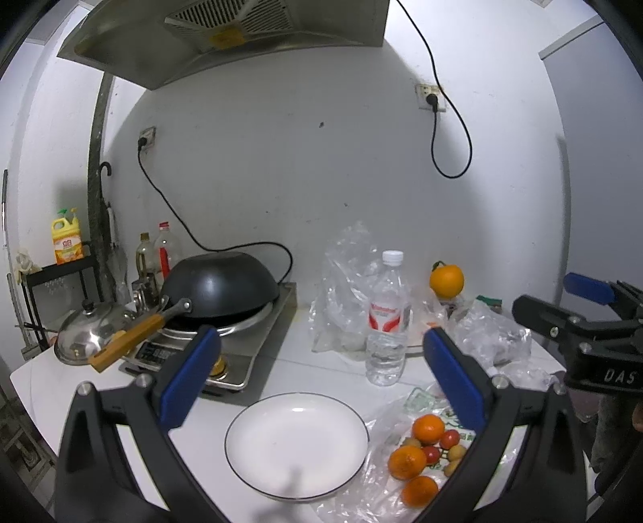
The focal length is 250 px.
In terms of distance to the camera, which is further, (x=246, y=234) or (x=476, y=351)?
(x=246, y=234)

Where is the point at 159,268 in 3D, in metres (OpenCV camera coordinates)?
(-0.500, 0.027, 0.655)

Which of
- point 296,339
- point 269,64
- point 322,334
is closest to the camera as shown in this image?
point 322,334

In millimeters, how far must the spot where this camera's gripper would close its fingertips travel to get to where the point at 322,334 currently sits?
376

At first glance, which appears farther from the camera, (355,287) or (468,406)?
(355,287)

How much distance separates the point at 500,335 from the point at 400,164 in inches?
20.16

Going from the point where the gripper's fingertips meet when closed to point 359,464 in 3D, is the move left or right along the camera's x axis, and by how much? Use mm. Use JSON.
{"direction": "right", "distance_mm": 44}

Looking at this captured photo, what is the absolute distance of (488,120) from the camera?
547mm

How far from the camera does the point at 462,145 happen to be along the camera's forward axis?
58.3 centimetres

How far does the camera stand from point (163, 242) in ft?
2.07

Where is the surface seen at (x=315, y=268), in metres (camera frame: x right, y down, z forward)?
(-0.011, 0.024, 0.714)

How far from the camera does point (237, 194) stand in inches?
27.45

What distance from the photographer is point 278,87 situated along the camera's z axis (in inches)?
24.12

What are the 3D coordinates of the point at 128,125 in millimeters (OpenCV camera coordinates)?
(-810, -572, 688)

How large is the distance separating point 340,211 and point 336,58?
49.7 centimetres

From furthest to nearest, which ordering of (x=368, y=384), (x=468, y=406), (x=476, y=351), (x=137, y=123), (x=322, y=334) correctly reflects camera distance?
(x=137, y=123) > (x=322, y=334) > (x=368, y=384) > (x=476, y=351) > (x=468, y=406)

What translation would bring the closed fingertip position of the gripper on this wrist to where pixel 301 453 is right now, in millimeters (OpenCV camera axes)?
(-23, 207, 109)

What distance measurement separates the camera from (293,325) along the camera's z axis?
2.020 ft

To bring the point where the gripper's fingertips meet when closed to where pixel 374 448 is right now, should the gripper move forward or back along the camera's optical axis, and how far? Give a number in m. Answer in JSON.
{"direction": "forward", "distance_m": 0.078}

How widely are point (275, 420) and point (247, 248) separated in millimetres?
528

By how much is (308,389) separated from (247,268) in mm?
294

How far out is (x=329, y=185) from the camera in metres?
0.66

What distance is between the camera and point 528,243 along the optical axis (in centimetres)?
60.3

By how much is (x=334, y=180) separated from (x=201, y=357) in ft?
2.07

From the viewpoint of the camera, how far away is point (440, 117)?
1.884 ft

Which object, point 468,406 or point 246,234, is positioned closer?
point 468,406

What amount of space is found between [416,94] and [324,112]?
28.6 centimetres
